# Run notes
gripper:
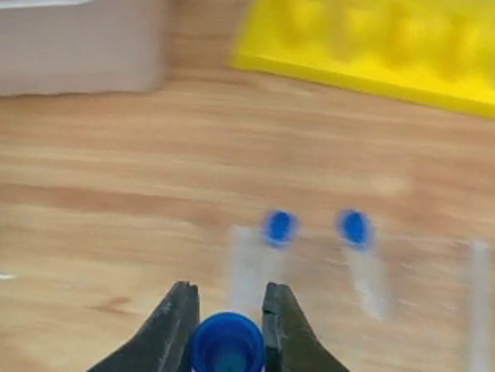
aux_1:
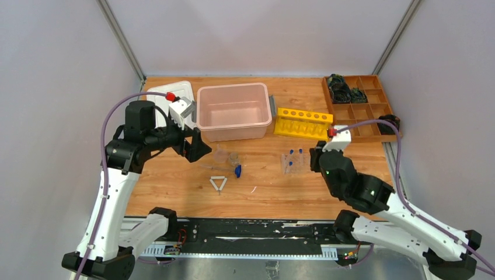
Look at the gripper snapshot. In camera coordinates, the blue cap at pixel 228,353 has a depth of 11.5 cm.
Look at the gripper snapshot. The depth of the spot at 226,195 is 42.2 cm.
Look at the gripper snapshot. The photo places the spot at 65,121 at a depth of 45.9 cm.
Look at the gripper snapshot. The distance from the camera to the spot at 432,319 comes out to 37.5 cm.
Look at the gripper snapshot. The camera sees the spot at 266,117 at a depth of 43.6 cm.
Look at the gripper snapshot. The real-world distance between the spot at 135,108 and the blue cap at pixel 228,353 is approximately 35.5 cm.
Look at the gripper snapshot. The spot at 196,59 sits 45.9 cm from the camera.
